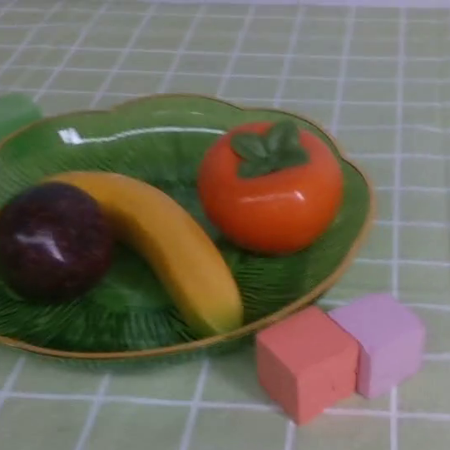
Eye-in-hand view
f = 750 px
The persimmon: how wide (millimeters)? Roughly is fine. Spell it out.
Seventy-seven millimetres.
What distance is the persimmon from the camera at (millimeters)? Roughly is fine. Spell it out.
Four hundred one millimetres.
